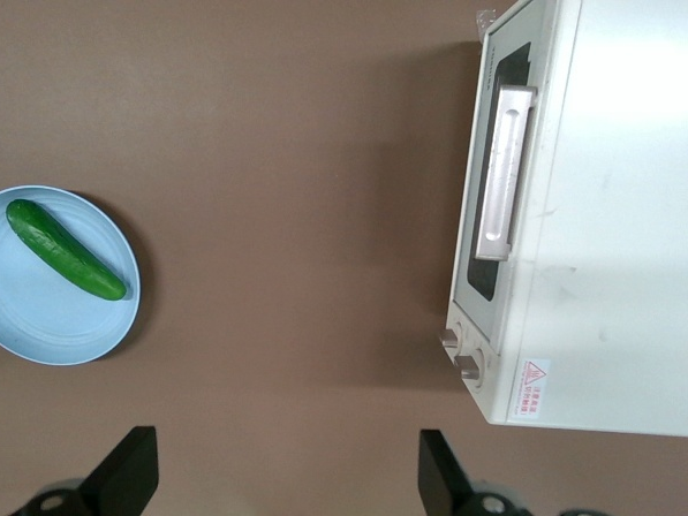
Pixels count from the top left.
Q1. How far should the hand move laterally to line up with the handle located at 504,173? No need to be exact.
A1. 15 cm to the right

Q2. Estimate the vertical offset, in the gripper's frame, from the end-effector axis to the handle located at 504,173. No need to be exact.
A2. 11 cm up

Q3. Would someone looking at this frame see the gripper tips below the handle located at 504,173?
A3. yes

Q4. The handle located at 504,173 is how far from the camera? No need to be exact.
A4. around 34 cm

